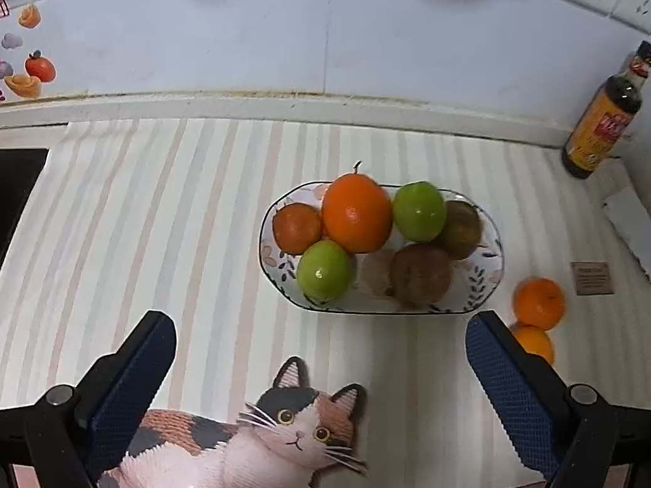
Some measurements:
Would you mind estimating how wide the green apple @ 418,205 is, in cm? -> 5.4 cm.
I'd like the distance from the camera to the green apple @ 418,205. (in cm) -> 36.6 cm.
